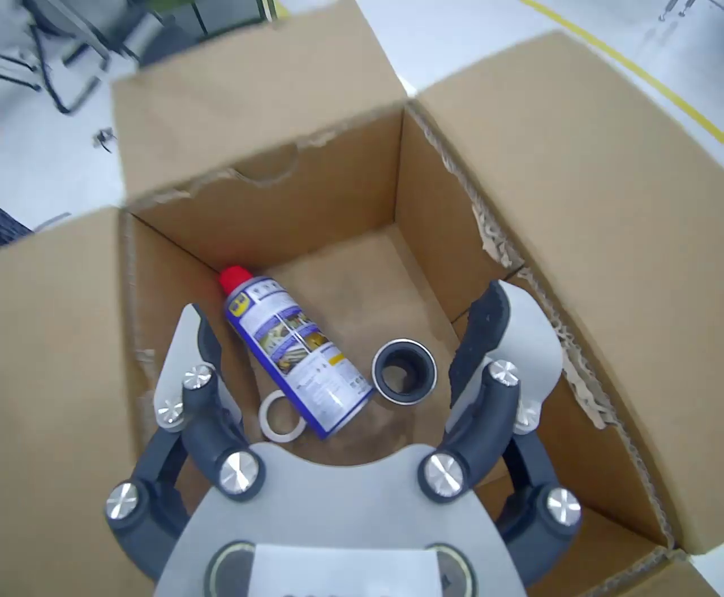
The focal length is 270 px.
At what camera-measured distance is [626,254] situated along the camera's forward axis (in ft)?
0.41

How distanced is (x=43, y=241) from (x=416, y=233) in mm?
309

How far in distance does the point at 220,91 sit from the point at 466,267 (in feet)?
0.78

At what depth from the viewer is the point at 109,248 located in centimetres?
18.0

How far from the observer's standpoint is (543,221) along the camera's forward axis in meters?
0.14

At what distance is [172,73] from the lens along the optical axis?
214 millimetres

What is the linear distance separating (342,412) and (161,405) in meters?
0.15

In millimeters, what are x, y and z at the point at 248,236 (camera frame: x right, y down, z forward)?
(-97, -52, 266)

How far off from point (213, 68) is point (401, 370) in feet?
1.04

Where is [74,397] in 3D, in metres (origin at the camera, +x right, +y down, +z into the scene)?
(-0.154, 0.061, 0.146)

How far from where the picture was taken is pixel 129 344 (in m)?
0.16

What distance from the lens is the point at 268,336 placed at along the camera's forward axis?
0.788 feet

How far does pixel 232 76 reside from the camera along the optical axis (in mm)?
210

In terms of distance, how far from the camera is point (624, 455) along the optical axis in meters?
0.11

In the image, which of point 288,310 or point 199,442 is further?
point 288,310

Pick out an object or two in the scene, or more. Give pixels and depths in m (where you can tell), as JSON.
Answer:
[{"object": "blue spray can", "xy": [294, 353], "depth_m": 0.231}, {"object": "white ring", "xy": [266, 421]}]

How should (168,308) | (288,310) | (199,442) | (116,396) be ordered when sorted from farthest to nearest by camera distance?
(288,310) → (168,308) → (116,396) → (199,442)

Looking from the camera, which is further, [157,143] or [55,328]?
[157,143]
